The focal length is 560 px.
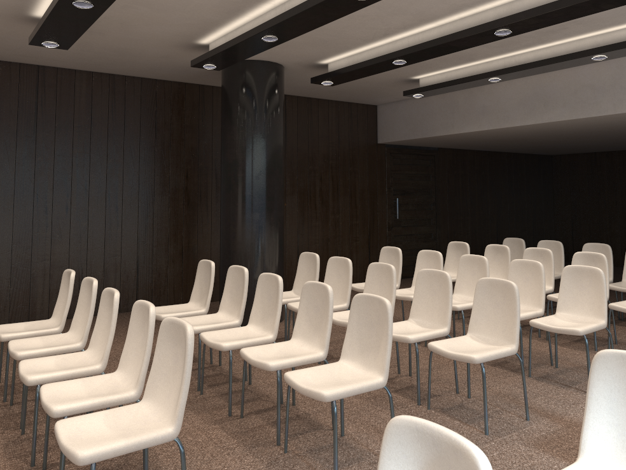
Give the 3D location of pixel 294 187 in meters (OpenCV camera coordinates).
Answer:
(-0.29, -0.76, 8.98)

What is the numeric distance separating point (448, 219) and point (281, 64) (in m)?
5.63

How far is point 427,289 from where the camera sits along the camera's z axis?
15.6ft

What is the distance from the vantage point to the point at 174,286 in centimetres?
794

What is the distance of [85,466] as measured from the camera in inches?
132

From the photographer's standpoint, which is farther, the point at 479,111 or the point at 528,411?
the point at 479,111

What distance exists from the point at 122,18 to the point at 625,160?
35.3 feet

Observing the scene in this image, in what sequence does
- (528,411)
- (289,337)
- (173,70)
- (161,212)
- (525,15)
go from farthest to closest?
(161,212)
(173,70)
(289,337)
(525,15)
(528,411)

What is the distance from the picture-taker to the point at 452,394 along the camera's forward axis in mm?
4463

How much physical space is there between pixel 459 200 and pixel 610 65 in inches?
197

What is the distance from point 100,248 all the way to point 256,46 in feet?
12.1

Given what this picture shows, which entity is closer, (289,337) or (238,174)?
(289,337)

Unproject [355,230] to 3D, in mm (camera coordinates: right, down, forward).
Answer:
(731, -79, 9738)

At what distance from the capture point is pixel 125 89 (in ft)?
24.0

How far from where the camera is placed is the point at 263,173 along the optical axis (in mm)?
6629

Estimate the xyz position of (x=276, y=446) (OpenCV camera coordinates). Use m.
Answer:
(-0.22, 1.25, 3.60)

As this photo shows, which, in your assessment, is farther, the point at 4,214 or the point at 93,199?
the point at 93,199

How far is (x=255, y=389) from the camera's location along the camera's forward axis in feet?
15.1

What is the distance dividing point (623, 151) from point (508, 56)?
22.3ft

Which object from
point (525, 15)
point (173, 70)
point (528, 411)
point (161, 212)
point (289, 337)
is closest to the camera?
point (528, 411)

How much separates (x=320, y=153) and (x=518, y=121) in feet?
10.5

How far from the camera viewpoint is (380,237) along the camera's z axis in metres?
10.1

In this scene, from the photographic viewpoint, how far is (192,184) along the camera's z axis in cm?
798
